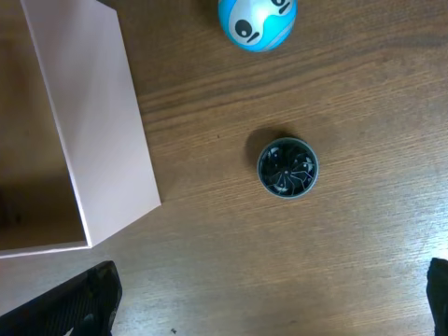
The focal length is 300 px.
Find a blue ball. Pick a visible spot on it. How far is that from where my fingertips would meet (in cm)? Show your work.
Where the fingertips would meet: pixel (264, 278), depth ≈ 9.5 cm
Blue ball: pixel (256, 20), depth ≈ 21.0 cm
Forward = object depth - fingertip depth = 21.0 - 9.5 = 11.5 cm
Right of the fingertips ≈ -0.6 cm
Down from the fingertips ≈ -13.7 cm
Straight-line distance = sqrt(forward^2 + right^2 + down^2) = sqrt(11.5^2 + (-0.6)^2 + (-13.7)^2) = 17.9 cm
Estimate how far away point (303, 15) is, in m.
0.26
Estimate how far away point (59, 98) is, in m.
0.20
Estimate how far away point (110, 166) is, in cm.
23.9
